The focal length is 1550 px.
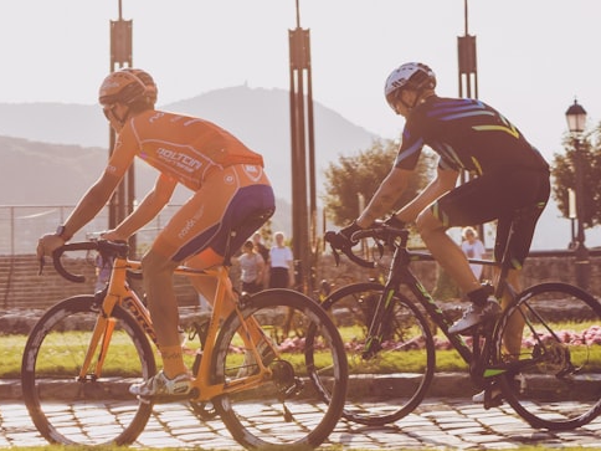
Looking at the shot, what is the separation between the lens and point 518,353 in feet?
25.7

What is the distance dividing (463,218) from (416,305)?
77 cm

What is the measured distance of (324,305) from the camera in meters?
7.71

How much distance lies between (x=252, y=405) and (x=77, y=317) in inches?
39.0

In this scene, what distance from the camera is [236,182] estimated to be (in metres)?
6.92

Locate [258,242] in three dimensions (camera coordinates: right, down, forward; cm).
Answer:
(-67, 28, 2492)

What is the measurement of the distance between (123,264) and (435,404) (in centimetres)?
331

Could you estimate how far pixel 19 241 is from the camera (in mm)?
34849

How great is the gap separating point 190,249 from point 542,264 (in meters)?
30.7

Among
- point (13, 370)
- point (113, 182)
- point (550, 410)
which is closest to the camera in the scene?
point (113, 182)

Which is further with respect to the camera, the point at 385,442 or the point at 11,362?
the point at 11,362

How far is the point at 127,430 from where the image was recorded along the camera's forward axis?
7.38 metres

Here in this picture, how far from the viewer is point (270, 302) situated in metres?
7.02

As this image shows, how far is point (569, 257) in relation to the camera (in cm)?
3948

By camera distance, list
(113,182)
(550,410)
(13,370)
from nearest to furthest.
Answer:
(113,182), (550,410), (13,370)

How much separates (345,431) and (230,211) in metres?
1.91

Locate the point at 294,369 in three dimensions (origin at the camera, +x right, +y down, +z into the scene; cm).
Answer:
(-3, 67, 722)

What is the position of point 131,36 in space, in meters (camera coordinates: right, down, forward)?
(-2.79, -3.11, 25.45)

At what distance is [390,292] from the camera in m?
7.96

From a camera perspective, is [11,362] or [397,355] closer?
[397,355]

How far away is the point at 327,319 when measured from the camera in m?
7.05

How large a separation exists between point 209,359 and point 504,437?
1.93 metres
